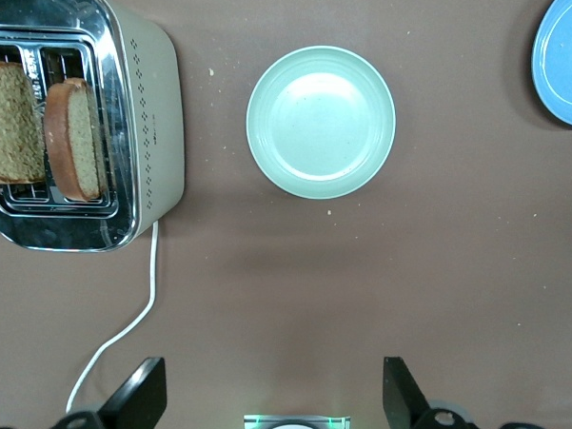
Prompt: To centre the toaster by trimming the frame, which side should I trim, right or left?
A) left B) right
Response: B

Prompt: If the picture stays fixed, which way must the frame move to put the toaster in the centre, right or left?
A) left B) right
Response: A

